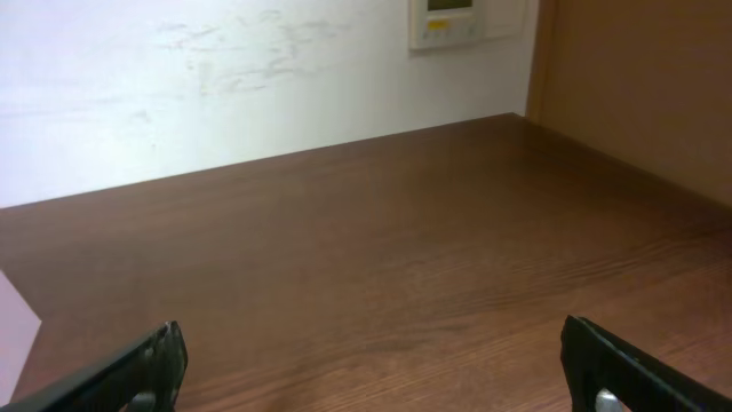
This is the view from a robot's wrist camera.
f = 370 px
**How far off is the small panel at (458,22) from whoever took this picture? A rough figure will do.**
Its depth is about 60 cm.

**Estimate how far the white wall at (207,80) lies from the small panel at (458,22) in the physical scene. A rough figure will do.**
Estimated: 40 cm.

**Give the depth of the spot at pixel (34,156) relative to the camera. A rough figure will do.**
That's 50 cm.

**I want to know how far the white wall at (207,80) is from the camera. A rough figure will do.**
Roughly 53 cm from the viewpoint.

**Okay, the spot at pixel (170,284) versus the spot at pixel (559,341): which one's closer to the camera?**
The spot at pixel (559,341), it seems.

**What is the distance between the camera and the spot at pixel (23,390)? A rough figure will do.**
I'd estimate 28 cm.

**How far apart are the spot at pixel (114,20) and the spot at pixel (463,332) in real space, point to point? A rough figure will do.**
approx 54 cm

